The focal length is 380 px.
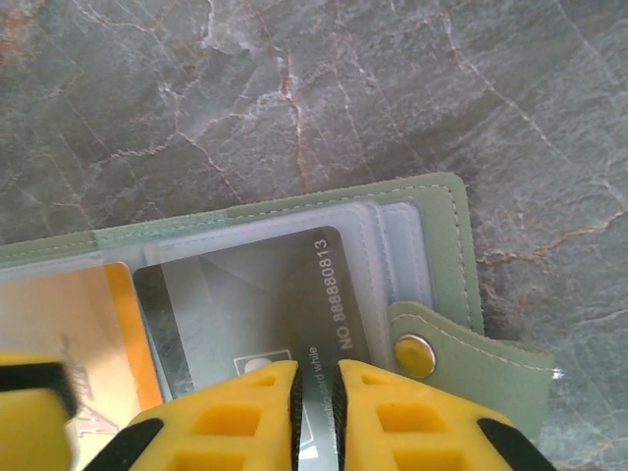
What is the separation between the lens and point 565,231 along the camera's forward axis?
0.277ft

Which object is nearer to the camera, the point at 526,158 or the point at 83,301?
the point at 526,158

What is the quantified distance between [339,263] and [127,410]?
0.077 meters

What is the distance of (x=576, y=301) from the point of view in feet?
0.283

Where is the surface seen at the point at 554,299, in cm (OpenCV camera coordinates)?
(5.4, 1.5, 8.7)

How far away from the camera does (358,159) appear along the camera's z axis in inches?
3.64

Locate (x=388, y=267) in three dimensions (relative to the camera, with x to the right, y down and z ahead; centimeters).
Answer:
(1.6, 0.8, 8.9)

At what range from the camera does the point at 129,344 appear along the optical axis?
0.345 feet

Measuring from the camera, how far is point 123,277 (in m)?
0.104

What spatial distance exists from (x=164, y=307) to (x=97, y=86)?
6.4 centimetres

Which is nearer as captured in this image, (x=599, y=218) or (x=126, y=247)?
(x=599, y=218)

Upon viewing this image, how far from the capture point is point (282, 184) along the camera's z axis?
98mm

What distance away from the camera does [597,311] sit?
0.281ft

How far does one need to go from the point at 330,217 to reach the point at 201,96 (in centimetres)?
4.7

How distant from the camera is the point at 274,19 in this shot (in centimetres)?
9.2

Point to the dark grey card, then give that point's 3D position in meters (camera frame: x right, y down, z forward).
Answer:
[245,304], at (-0.018, 0.018, 0.094)

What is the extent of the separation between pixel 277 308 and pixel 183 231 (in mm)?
35
